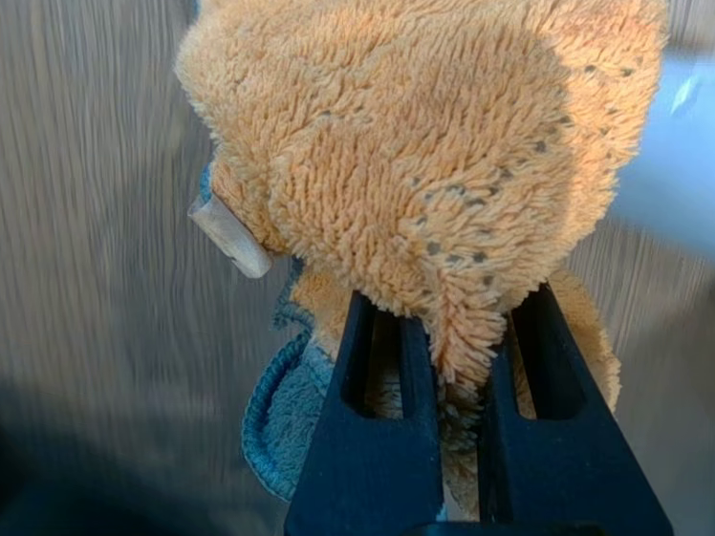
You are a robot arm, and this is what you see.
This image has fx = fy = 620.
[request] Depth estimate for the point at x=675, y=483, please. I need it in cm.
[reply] I'd say 52.2 centimetres.
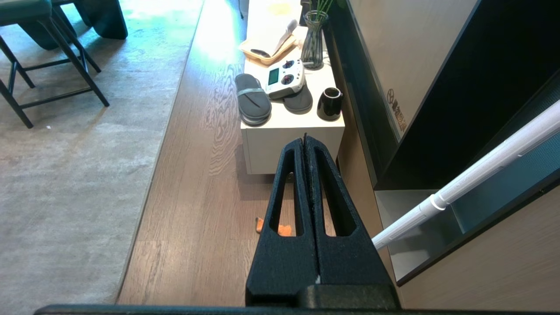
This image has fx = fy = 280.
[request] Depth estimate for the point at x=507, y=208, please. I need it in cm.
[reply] I'd say 45.1 centimetres.
